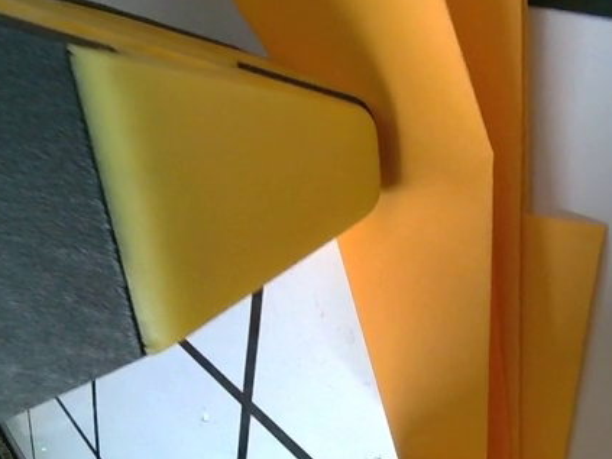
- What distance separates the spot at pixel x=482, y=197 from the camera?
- approx. 3.1 inches
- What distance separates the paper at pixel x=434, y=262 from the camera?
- approx. 3.4 inches
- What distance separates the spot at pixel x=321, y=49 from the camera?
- approx. 3.8 inches
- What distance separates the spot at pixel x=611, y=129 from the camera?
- approx. 2.6 inches
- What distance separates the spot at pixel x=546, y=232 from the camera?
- approx. 2.9 inches
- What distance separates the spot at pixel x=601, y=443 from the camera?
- approx. 2.9 inches
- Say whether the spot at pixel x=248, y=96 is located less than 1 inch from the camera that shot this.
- nope
